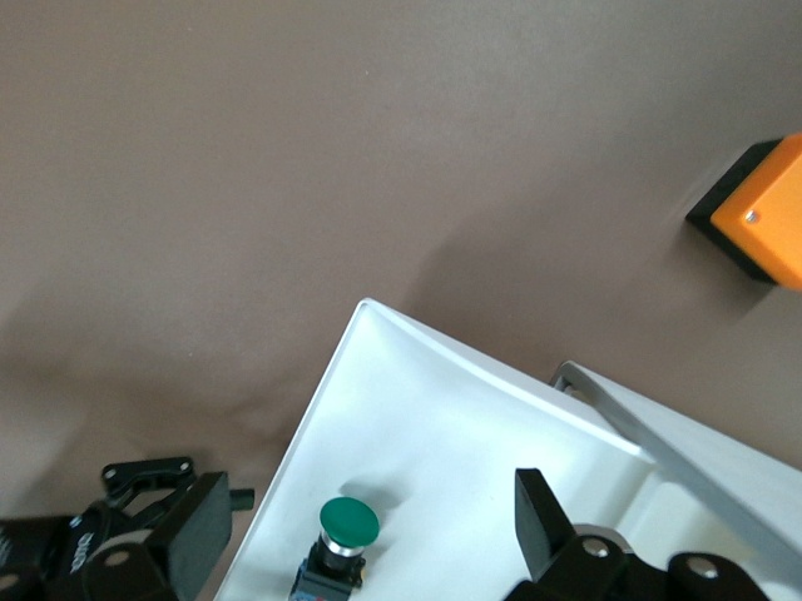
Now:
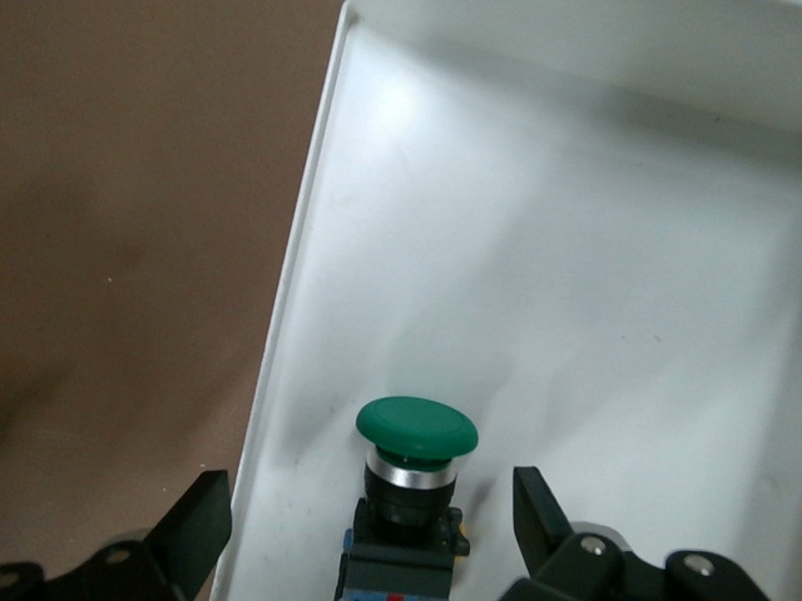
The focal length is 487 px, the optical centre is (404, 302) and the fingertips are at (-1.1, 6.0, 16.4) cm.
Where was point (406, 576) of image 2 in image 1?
[327, 592]
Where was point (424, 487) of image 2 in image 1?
[345, 554]
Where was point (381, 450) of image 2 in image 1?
[327, 533]
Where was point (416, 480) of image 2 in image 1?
[341, 550]
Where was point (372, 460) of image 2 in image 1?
[323, 534]
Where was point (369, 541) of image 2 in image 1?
[312, 571]
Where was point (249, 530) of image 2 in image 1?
[247, 554]
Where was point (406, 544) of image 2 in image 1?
[331, 577]
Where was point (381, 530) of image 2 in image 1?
[320, 567]
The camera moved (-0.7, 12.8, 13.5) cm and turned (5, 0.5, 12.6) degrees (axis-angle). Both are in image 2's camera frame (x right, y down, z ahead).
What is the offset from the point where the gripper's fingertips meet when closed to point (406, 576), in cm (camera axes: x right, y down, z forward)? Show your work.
Match in image 1: (327, 592)
Lens distortion: small
With the camera's turn undone = (327, 592) rotated by (-5, -0.5, -12.6) degrees = (392, 664)
Disparity in y = 664 − 576 = 88 px
Pixels from centre = 664 − 302 = 362 px
Depth = (focal length × move down − pixels from centre × move ahead) ÷ disparity = (487 × 12.8 − 362 × 13.5) ÷ 88 = (6233.6 − 4887) ÷ 88 = 1346.6 ÷ 88 = 15.3 cm
Right of the camera ≈ 0.1 cm
Down from the camera ≈ 8.8 cm
Offset = (right, down, depth) − fingertips = (0.1, 8.8, 15.3) − (-1.1, 6.0, 16.4) = (1.2, 2.8, -1.1) cm
Between the fingers? no
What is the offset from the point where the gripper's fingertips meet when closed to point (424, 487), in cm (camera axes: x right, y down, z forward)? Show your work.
Match in image 1: (345, 554)
Lens distortion: small
With the camera's turn undone = (345, 554) rotated by (-5, -0.5, -12.6) degrees = (402, 618)
Disparity in y = 618 − 487 = 131 px
Pixels from centre = 618 − 302 = 316 px
Depth = (focal length × move down − pixels from centre × move ahead) ÷ disparity = (487 × 12.8 − 316 × 13.5) ÷ 131 = (6233.6 − 4266) ÷ 131 = 1967.6 ÷ 131 = 15.0 cm
Right of the camera = (x − centre x) × depth ÷ focal length = (424 − 404) × 15.0 ÷ 487 = 0.6 cm
Down from the camera = (y − centre y) × depth ÷ focal length = (487 − 302) × 15.0 ÷ 487 = 5.7 cm
Offset = (right, down, depth) − fingertips = (0.6, 5.7, 15.0) − (-1.1, 6.0, 16.4) = (1.7, -0.3, -1.4) cm
Between the fingers? yes
